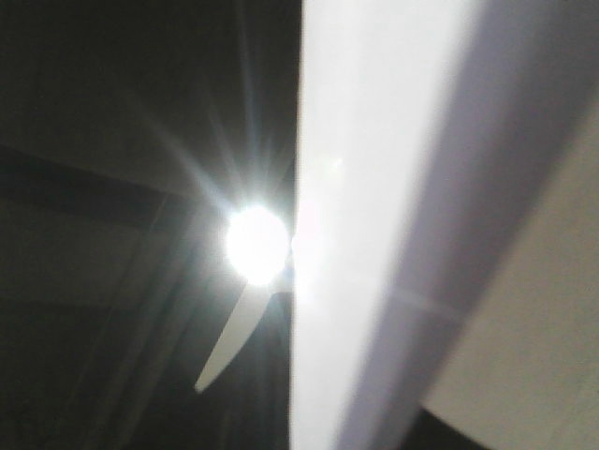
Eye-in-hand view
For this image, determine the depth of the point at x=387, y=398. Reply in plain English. The point at x=387, y=398 appears at a camera distance of 7.2 centimetres.
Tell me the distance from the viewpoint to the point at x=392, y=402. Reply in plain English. Measured from the camera, the point at x=392, y=402 is 7.1 centimetres away.
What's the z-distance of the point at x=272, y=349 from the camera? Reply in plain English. From the lens, the point at x=272, y=349 is about 8.8 centimetres away.
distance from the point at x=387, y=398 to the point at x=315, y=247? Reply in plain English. distance from the point at x=387, y=398 to the point at x=315, y=247 is roughly 2.9 centimetres
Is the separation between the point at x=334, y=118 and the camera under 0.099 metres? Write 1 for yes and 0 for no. 1
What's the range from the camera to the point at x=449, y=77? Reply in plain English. Looking through the camera, the point at x=449, y=77 is about 4.1 centimetres away.
